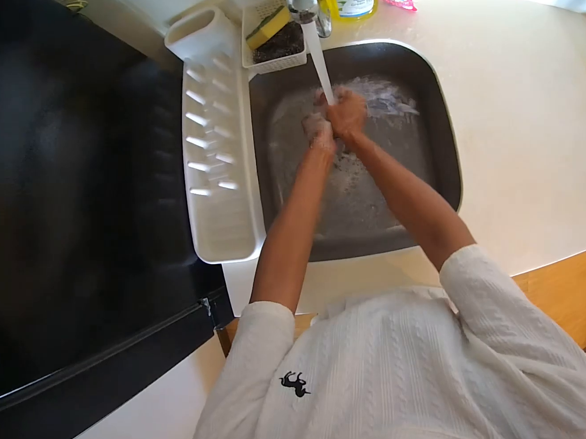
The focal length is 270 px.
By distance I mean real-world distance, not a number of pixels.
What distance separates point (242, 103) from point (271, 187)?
0.23 meters

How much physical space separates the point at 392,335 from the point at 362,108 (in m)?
0.37

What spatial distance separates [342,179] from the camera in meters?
0.63

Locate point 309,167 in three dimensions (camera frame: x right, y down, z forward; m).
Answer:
(0.025, -0.080, 0.411)

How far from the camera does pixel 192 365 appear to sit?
37.7 centimetres

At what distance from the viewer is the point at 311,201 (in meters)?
0.40

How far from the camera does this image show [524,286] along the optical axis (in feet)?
3.21

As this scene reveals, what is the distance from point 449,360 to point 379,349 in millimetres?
78

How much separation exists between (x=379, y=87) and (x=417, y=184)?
202mm

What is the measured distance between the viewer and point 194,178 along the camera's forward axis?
494 millimetres

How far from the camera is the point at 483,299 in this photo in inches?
7.63

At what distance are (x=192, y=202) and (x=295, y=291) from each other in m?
0.27

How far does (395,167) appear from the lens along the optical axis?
34.9cm

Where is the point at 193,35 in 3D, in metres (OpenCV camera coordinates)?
(-0.202, -0.332, 0.399)

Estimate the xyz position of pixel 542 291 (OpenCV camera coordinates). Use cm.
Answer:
(127.1, 41.7, 93.7)

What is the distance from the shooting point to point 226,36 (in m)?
0.42

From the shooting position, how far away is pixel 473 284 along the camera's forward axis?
0.679ft
